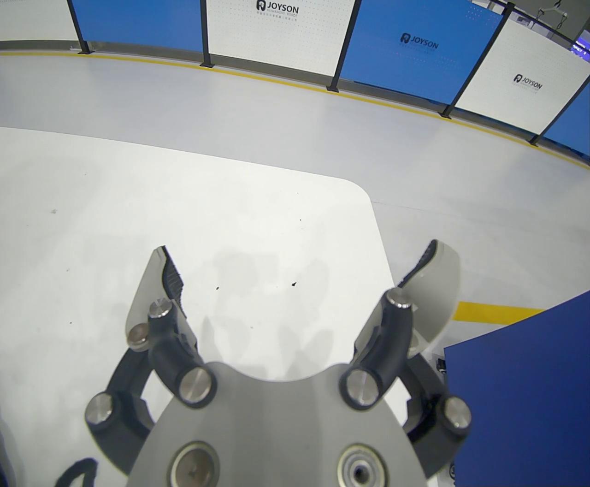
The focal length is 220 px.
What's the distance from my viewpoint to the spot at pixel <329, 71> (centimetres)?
229.9 centimetres
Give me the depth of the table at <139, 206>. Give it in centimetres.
31.6 centimetres
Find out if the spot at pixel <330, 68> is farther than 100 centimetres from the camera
yep
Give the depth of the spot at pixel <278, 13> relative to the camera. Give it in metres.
1.951 metres
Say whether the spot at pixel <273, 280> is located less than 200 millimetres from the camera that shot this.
nope
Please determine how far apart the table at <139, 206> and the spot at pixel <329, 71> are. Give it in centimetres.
272.2 centimetres
